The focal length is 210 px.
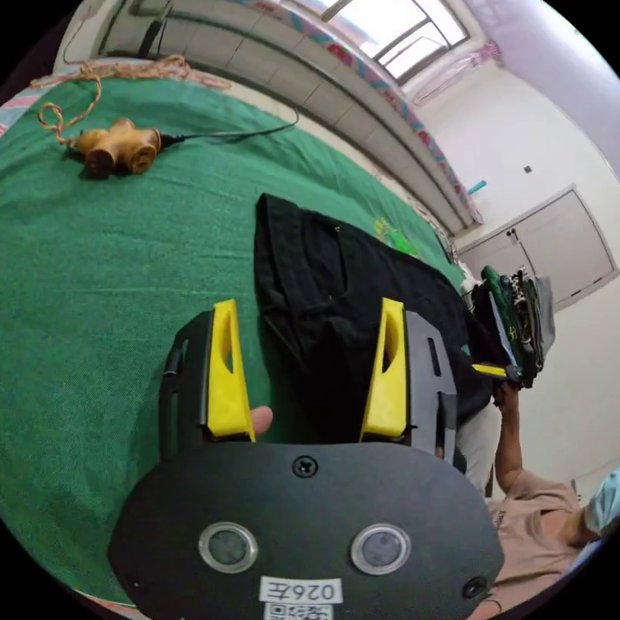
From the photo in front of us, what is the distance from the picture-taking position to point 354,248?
290 millimetres

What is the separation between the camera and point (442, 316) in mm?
453

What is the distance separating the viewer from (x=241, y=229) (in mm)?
196

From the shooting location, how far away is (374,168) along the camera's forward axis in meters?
0.659

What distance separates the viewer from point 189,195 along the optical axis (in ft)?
0.566

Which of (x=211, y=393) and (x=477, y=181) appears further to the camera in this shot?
(x=477, y=181)

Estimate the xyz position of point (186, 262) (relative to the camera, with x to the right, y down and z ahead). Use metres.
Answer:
(-0.098, -0.037, 0.151)

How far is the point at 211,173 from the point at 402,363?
0.260m

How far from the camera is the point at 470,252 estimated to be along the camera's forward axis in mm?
1860

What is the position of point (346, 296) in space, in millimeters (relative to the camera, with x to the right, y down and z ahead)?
(42, -16, 241)

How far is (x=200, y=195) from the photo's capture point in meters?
0.180

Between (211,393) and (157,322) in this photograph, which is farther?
(157,322)

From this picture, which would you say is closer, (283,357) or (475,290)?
(283,357)

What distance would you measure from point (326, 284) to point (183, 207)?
16.5cm

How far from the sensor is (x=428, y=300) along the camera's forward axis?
425 mm

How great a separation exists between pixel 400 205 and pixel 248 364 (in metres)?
0.649

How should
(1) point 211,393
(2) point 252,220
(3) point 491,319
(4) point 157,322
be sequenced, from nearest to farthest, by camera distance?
(1) point 211,393
(4) point 157,322
(2) point 252,220
(3) point 491,319

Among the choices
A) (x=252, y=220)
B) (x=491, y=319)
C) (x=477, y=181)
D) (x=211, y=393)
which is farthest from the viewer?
(x=477, y=181)

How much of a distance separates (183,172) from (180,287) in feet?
0.458

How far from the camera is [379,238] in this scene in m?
0.403

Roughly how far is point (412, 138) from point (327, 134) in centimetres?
83.5

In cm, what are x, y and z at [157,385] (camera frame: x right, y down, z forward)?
(-9.7, 4.9, 11.2)

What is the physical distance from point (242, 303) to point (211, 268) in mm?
38
